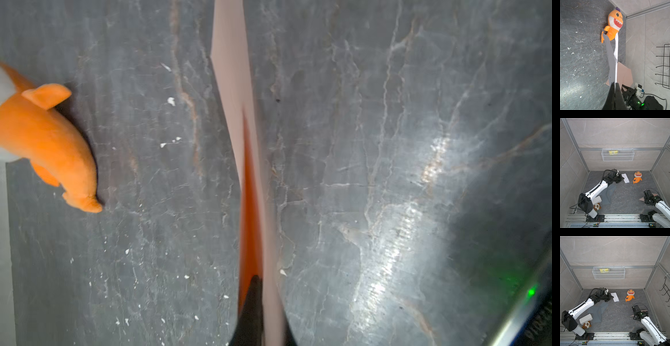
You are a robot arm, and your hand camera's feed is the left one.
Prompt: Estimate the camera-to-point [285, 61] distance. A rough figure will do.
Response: ~17 cm

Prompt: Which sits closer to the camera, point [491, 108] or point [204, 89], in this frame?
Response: point [491, 108]

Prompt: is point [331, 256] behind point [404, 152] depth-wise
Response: yep

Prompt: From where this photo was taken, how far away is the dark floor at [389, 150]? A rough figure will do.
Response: ~15 cm

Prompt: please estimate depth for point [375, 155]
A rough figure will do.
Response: ~15 cm

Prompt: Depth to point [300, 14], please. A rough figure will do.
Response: ~16 cm

